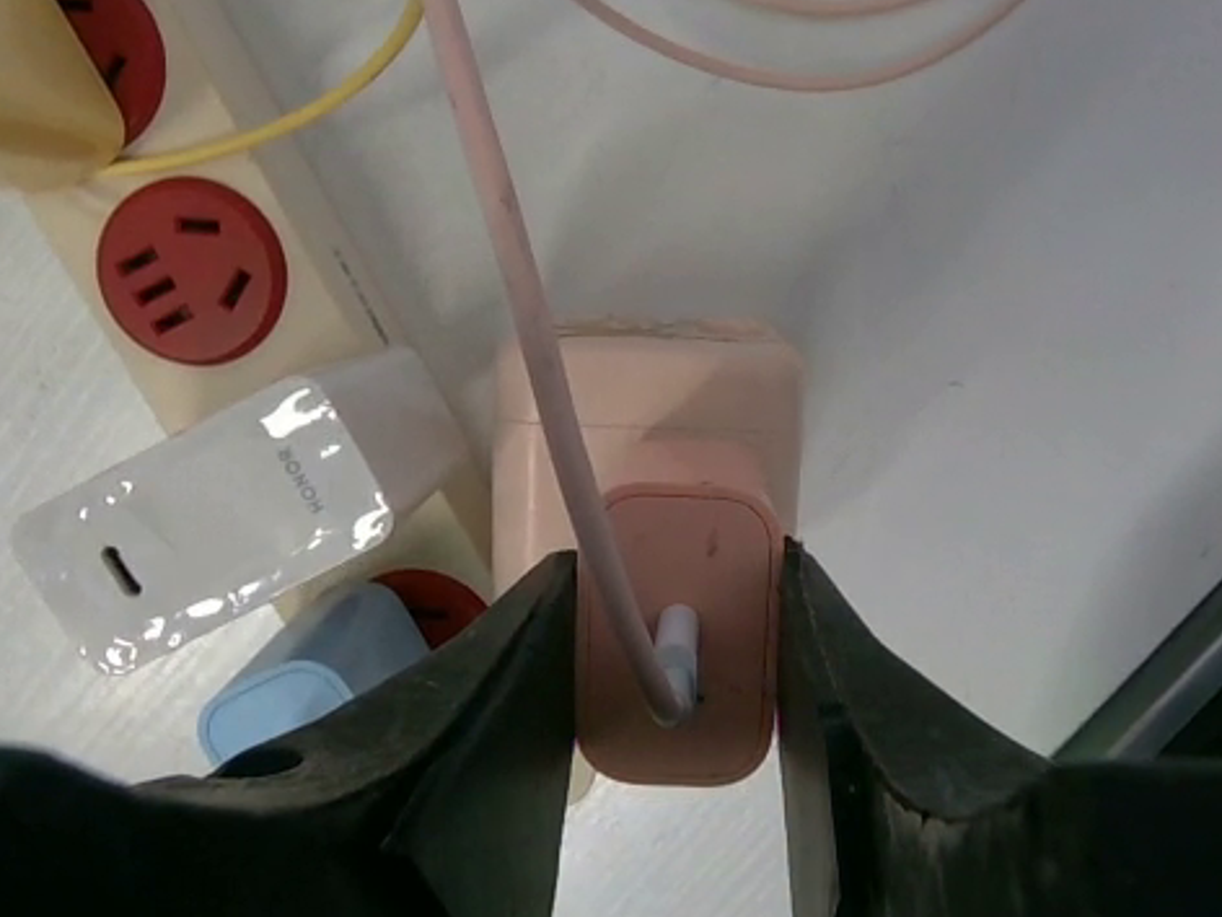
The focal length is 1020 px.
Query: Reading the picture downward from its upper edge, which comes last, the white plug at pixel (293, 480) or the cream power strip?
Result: the white plug
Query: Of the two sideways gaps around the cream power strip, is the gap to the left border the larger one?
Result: no
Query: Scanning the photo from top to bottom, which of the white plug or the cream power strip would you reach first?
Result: the cream power strip
